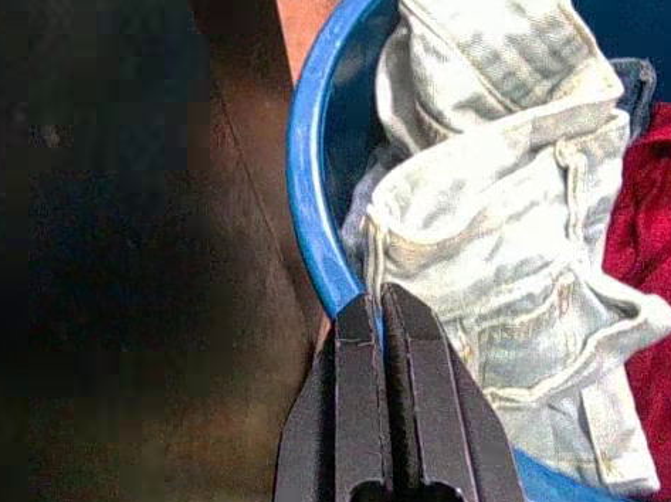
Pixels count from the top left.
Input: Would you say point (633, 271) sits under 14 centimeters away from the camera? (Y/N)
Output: N
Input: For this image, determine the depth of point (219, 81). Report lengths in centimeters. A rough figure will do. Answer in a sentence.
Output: Point (219, 81) is at a depth of 27 centimeters.
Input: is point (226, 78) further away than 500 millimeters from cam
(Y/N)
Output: N
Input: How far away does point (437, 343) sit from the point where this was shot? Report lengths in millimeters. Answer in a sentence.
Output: Seen from the camera, point (437, 343) lies at a depth of 89 millimeters.
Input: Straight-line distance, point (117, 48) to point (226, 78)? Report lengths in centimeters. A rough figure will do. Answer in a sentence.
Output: Between point (117, 48) and point (226, 78), the distance is 10 centimeters.
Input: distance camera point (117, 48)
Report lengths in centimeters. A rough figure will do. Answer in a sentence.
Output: The camera is separated from point (117, 48) by 18 centimeters.
